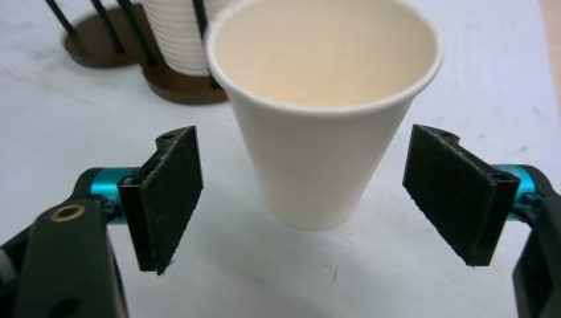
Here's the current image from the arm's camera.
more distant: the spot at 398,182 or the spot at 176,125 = the spot at 176,125
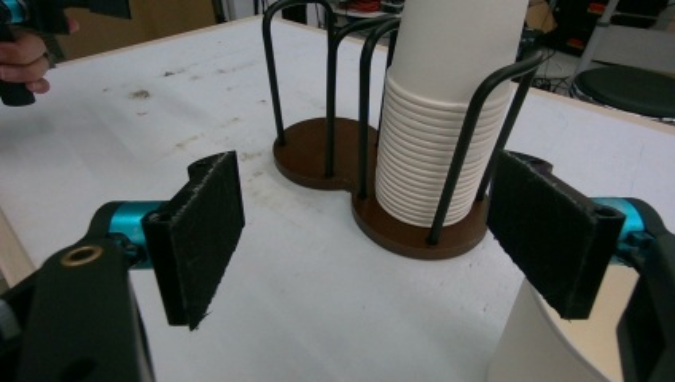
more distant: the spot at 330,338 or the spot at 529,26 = the spot at 529,26
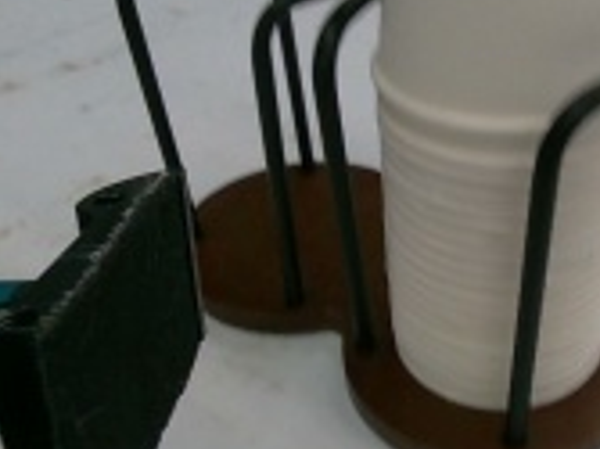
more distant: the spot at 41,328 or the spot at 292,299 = the spot at 292,299
